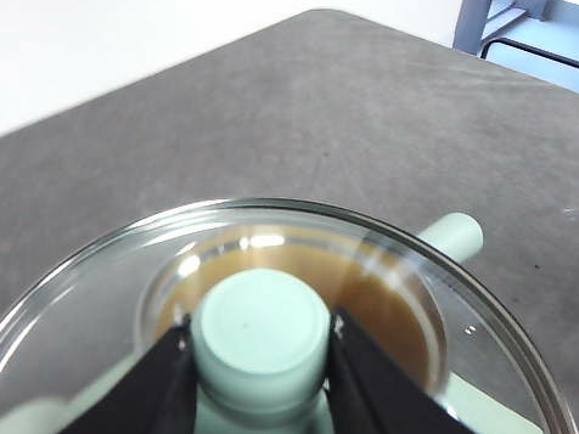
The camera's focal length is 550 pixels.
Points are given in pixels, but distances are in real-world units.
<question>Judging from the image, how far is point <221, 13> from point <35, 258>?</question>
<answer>47.9 centimeters</answer>
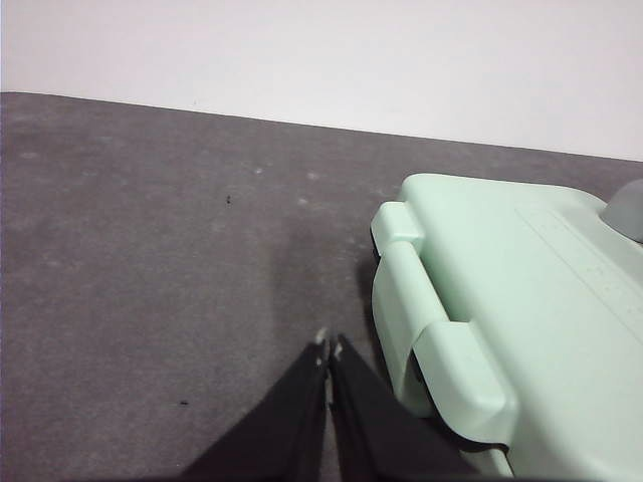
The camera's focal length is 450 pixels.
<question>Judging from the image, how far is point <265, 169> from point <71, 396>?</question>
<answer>33.7 centimeters</answer>
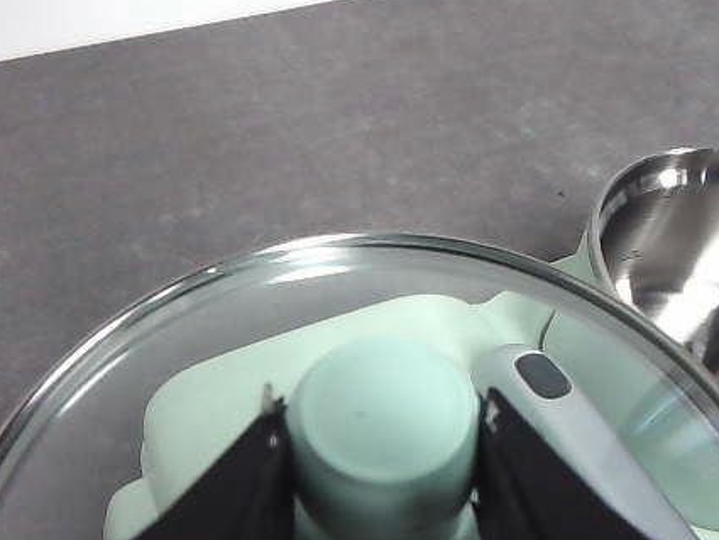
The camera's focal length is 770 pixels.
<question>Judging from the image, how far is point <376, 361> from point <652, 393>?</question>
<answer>7.8 centimeters</answer>
